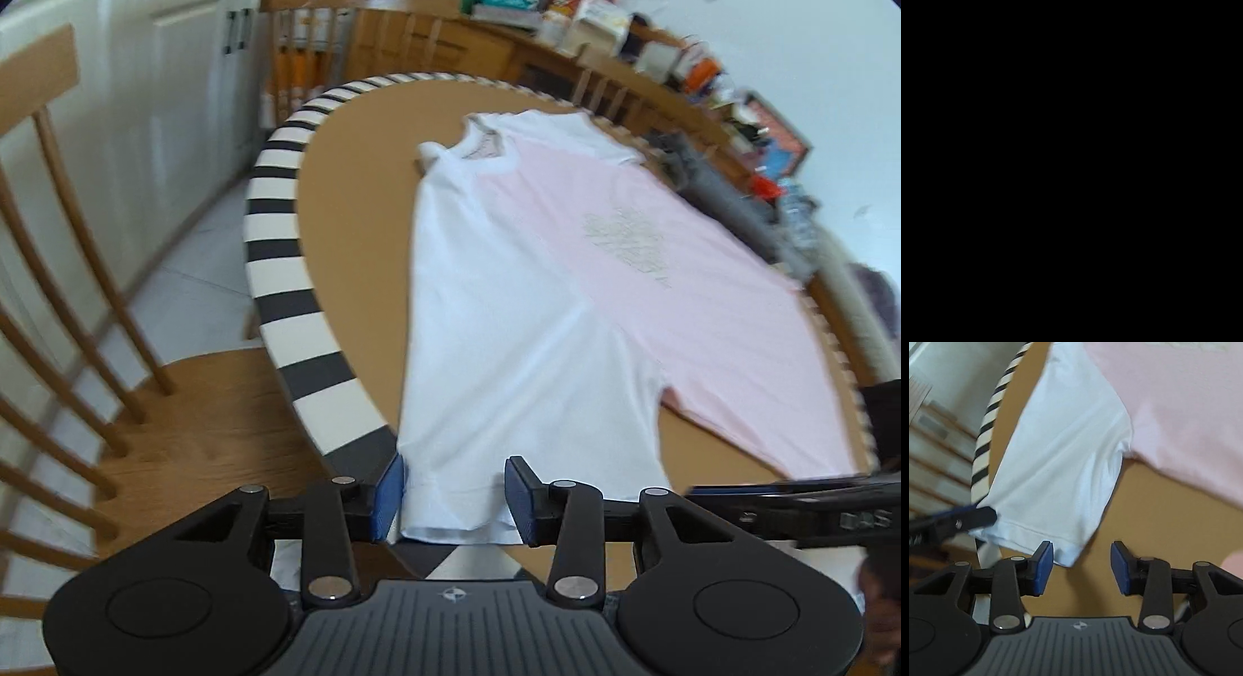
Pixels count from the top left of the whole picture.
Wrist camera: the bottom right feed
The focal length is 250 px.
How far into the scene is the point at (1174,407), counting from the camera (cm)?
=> Its depth is about 18.9 cm.
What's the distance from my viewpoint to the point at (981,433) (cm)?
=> The camera is 35.2 cm from the point at (981,433).
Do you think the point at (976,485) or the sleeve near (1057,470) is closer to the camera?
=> That's the sleeve near (1057,470).
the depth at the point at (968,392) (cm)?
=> It's about 89.9 cm away.
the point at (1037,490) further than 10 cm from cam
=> Yes
